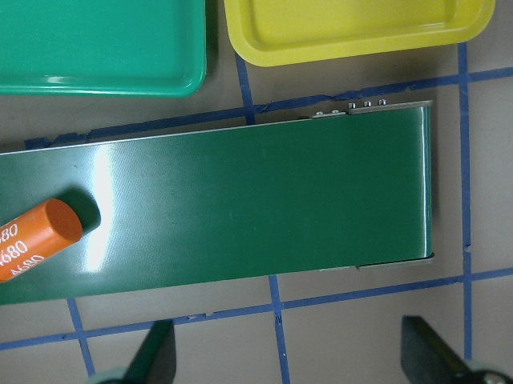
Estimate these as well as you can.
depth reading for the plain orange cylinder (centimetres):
33
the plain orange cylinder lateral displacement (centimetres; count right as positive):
-20
